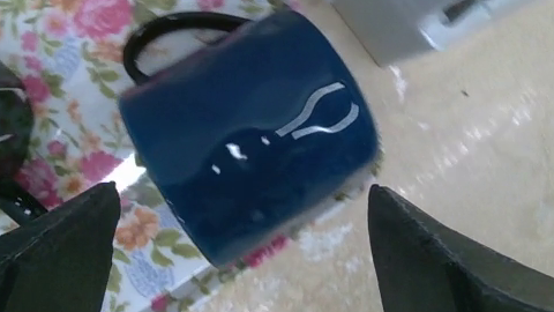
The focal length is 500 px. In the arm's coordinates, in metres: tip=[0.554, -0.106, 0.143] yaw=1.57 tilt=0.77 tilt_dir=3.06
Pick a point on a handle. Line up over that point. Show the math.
Handle: pixel (158, 37)
Where the gripper would land: (239, 171)
Gap right in the picture ≈ -0.039 m
Gap up in the picture ≈ 0.055 m
Picture right, in the arm's axes = (cos(yaw), sin(yaw)) = (cos(1.57), sin(1.57)) = (0.001, 1.000)
Picture up, in the arm's axes = (-sin(yaw), cos(yaw)) = (-1.000, 0.001)
Move = gap right * picture right + gap up * picture up = -0.039 * (0.001, 1.000) + 0.055 * (-1.000, 0.001) = (-0.055, -0.039) m
Target = tip + move = (0.554, -0.106) + (-0.055, -0.039) = (0.499, -0.145) m
Length of the move = sqrt((-0.055)^2 + (-0.039)^2) = 0.067 m
Lined up before the move (within 0.02 m)? 0.067 >= 0.02, so no
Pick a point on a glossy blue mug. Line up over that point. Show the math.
Glossy blue mug: pixel (252, 135)
Where the gripper would land: (239, 171)
Gap right in the picture ≈ 0.005 m
Gap up in the picture ≈ 0.014 m
Picture right, in the arm's axes = (cos(yaw), sin(yaw)) = (cos(1.57), sin(1.57)) = (0.001, 1.000)
Picture up, in the arm's axes = (-sin(yaw), cos(yaw)) = (-1.000, 0.001)
Move = gap right * picture right + gap up * picture up = 0.005 * (0.001, 1.000) + 0.014 * (-1.000, 0.001) = (-0.014, 0.005) m
Target = tip + move = (0.554, -0.106) + (-0.014, 0.005) = (0.540, -0.101) m
Length of the move = sqrt((-0.014)^2 + 0.005^2) = 0.015 m
Lined up before the move (within 0.02 m)? 0.015 < 0.02, so yes
